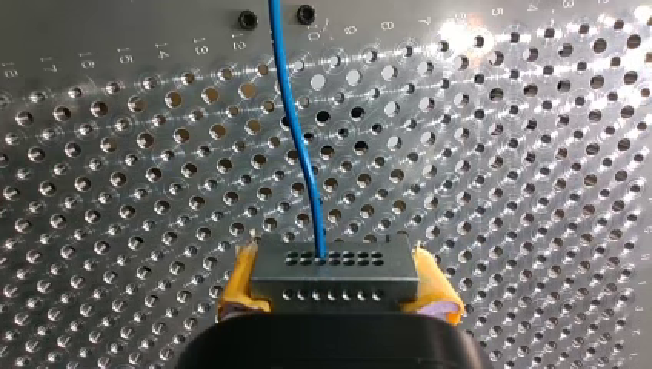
[INFO] distance from camera to the surface at (117, 291): 0.288 m
[INFO] range to the surface at (56, 335): 0.294 m
[INFO] Euclidean distance the surface at (100, 308) to the surface at (366, 66): 0.219 m
